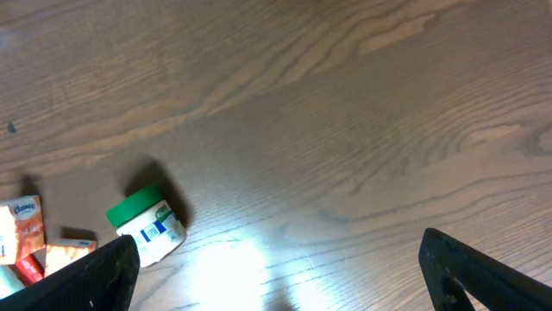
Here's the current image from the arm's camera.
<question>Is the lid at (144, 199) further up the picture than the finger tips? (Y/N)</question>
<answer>Y.</answer>
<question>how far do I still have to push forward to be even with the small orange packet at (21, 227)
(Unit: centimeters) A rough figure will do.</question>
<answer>The small orange packet at (21, 227) is 21 cm ahead.</answer>
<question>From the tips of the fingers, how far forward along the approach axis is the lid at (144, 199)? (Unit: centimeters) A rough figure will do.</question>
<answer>About 21 cm along the axis.</answer>
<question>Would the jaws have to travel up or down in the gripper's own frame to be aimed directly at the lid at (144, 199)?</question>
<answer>In the gripper's own frame, pointing straight at the lid at (144, 199) requires the gripper to move down.</answer>
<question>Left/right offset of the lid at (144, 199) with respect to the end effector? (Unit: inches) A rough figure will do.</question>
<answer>Close to 6 in to the left.</answer>
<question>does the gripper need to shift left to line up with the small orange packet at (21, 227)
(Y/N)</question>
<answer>Y</answer>
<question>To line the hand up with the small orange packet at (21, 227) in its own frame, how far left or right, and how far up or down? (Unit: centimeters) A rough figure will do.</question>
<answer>The in-plane displacement from the gripper axis to the small orange packet at (21, 227) amounts to 32 cm to the left and 16 cm down.</answer>
